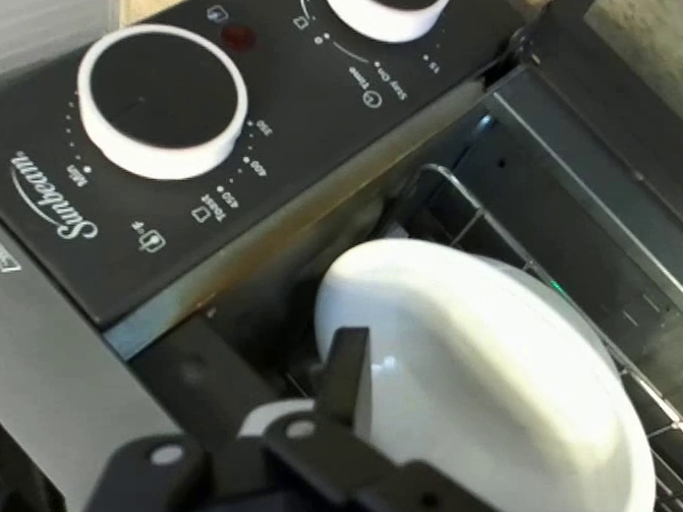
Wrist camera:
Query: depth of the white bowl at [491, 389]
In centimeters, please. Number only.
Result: 28.9
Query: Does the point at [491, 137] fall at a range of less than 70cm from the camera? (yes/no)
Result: yes
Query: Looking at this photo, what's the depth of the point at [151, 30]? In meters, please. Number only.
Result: 0.214
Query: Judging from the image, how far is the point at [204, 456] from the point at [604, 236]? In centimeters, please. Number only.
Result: 20.8
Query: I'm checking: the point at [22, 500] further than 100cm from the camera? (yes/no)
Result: yes
